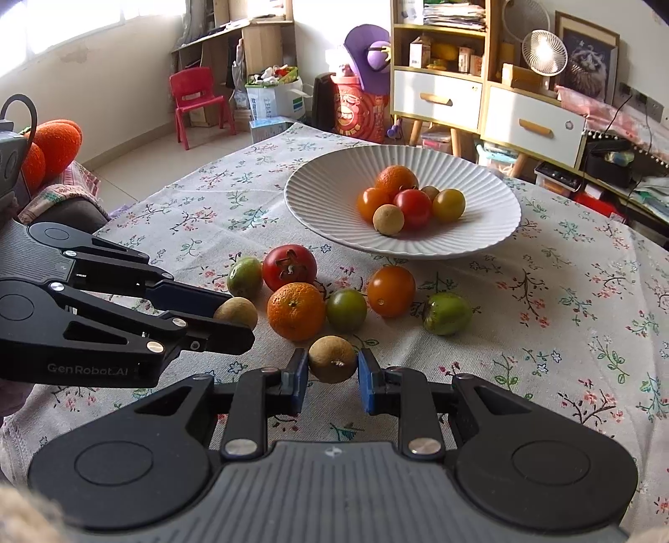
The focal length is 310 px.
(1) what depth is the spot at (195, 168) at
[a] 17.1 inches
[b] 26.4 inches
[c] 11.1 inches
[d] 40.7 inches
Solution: d
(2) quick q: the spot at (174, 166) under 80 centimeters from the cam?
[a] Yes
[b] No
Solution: b
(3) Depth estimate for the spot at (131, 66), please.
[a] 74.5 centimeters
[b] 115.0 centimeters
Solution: b
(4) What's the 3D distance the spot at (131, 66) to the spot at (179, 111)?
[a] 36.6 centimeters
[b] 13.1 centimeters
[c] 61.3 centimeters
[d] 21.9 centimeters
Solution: c
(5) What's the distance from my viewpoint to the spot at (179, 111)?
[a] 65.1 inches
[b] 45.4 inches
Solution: b
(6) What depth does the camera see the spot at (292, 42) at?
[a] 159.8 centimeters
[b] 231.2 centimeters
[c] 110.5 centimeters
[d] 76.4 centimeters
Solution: c
